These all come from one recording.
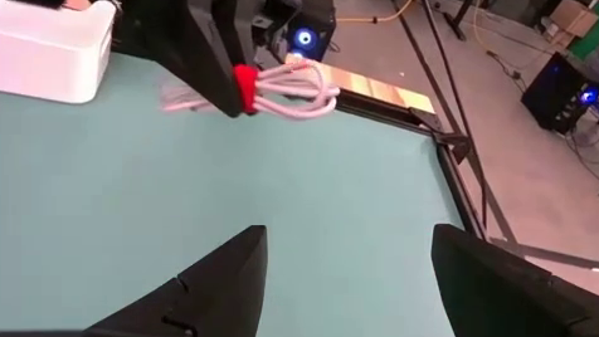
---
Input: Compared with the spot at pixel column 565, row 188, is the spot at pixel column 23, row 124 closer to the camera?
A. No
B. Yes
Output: B.
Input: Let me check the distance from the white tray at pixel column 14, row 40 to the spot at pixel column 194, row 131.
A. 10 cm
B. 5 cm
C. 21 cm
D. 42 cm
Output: C.
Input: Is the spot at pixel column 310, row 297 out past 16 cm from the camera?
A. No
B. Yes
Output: B.
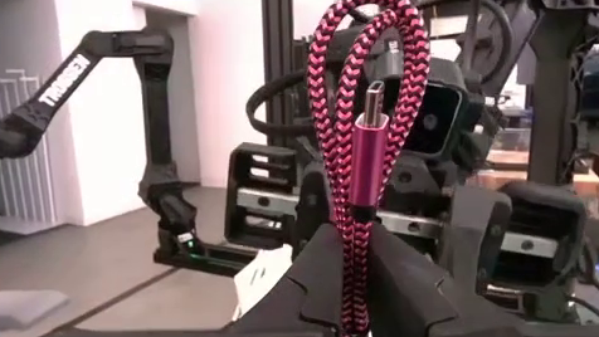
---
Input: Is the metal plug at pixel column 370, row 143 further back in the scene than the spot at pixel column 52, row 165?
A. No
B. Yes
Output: A.
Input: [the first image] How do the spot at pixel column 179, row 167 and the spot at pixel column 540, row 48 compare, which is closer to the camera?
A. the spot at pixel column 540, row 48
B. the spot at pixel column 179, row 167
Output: B.
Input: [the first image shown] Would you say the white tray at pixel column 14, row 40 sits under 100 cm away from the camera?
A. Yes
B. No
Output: A.
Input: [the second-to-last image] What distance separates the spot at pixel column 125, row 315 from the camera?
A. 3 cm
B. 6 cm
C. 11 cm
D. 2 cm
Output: B.
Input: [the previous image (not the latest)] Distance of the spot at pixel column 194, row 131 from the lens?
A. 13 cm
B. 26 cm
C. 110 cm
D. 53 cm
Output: D.
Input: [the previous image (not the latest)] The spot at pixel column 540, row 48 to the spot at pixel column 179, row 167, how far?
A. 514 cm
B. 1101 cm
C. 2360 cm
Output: A.
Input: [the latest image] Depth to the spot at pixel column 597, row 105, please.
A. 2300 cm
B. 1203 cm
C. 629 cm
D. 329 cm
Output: D.
